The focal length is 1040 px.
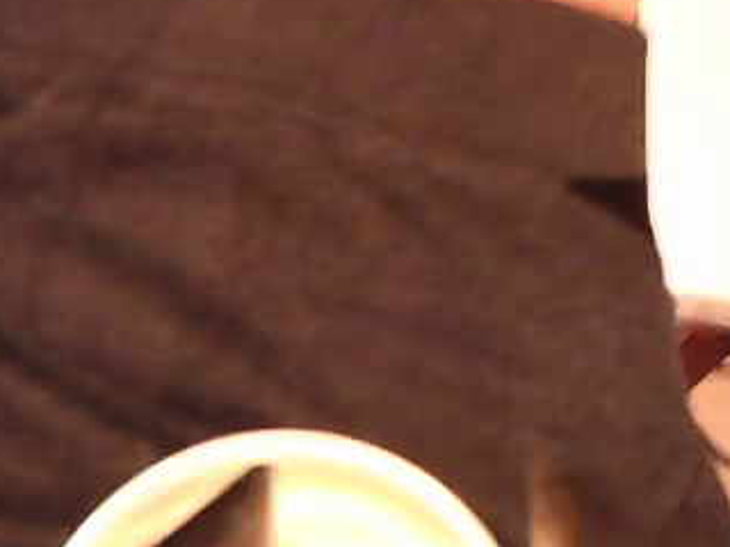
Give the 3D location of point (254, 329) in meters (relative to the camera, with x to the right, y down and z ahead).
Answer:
(-0.028, 0.014, 0.258)

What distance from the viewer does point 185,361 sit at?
0.25 metres

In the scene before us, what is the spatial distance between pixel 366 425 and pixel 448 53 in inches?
4.41

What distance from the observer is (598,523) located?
0.367 ft

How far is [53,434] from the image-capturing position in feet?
0.80

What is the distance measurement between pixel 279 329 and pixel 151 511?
0.309 ft

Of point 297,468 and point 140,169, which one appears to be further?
point 140,169

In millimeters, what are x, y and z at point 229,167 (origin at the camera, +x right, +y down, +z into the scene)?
(-36, -28, 275)

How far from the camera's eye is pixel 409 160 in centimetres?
28.0

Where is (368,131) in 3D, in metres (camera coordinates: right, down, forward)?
(0.001, -0.039, 0.283)

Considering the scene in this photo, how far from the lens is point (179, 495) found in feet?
0.56

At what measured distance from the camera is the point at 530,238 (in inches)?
10.76

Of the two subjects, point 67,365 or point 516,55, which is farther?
point 516,55

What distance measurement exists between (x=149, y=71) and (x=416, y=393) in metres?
0.12

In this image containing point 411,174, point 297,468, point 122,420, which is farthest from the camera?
point 411,174

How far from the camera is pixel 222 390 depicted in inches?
9.88

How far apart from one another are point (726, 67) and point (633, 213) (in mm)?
372

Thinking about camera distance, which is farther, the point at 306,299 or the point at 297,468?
the point at 306,299

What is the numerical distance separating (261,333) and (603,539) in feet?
0.52

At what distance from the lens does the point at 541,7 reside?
0.999 feet

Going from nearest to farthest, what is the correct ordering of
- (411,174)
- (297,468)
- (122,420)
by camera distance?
(297,468), (122,420), (411,174)

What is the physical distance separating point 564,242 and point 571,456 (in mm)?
57

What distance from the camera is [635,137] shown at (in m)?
0.29
